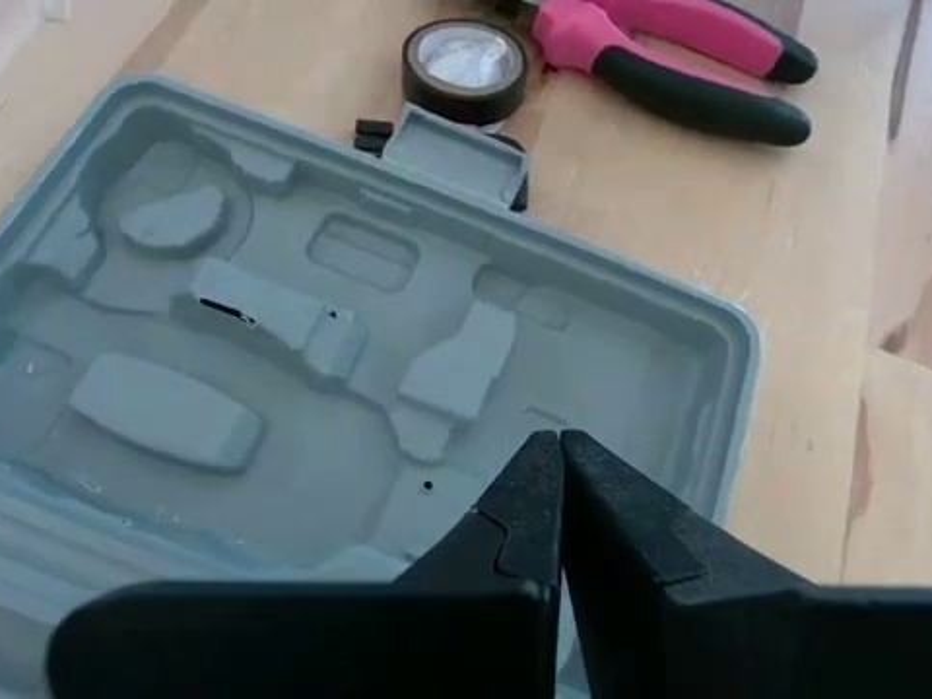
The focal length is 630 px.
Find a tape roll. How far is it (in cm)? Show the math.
Position in the image: (465, 57)
Edges: (402, 72), (527, 72)
Span in the image = 527 - 402 = 125 px
Physical span ≈ 4.4 cm
Distance = focal length × physical span / span in the image = 630 × 4.4 / 125 = 22.2 cm
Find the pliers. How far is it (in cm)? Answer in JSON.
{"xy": [723, 107], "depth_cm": 23.1}
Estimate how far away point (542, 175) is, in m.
0.223
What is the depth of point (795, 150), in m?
0.244
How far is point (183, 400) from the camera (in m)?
0.168
